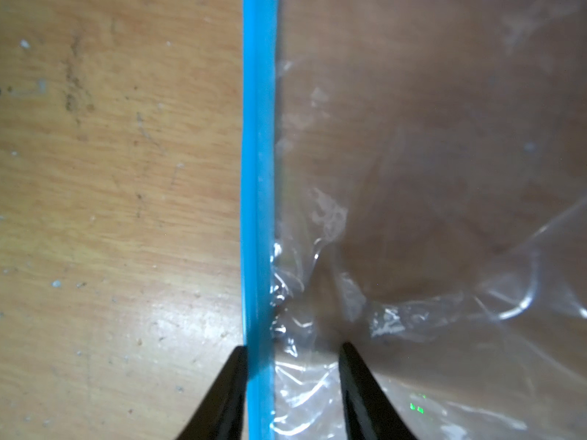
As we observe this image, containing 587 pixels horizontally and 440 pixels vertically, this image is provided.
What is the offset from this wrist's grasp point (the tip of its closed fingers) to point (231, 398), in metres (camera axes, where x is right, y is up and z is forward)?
(-0.016, 0.003, -0.027)

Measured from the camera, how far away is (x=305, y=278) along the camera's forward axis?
9.2 centimetres

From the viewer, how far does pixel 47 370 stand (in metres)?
0.115

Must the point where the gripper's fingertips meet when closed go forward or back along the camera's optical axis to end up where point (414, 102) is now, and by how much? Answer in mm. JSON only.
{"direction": "back", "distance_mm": 17}

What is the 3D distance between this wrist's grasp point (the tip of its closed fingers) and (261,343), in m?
0.012

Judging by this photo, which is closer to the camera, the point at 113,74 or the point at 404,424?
the point at 404,424

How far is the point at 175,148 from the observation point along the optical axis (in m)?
0.089

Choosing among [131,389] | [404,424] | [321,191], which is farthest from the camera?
[131,389]

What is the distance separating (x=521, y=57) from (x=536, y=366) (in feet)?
0.310

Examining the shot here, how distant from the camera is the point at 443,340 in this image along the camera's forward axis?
0.296ft

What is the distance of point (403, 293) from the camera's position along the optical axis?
8.9cm

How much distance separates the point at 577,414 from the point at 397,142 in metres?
0.109

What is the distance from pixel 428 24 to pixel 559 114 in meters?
0.046

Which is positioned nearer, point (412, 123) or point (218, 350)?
point (412, 123)

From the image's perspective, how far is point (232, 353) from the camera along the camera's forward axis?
3.39 inches

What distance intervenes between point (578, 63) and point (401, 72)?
4.8cm

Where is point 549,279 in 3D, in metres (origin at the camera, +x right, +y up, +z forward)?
(0.083, -0.018, 0.082)

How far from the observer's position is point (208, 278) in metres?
0.097

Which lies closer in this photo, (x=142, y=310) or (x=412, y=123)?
(x=412, y=123)

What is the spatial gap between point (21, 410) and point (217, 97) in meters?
0.174

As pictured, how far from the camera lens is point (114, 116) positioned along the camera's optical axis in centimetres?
9.0

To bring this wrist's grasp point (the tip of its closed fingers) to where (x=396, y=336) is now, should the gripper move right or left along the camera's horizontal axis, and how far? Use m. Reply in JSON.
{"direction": "right", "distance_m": 0.040}

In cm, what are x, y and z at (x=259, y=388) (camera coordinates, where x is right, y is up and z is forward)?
(-1.4, -6.2, 9.7)

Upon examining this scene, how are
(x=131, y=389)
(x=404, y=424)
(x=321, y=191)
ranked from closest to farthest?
1. (x=404, y=424)
2. (x=321, y=191)
3. (x=131, y=389)

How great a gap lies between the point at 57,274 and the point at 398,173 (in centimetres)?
14.5

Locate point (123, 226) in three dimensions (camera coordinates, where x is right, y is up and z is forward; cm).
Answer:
(-6.9, -0.2, 9.7)

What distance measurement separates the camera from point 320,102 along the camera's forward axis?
81 mm
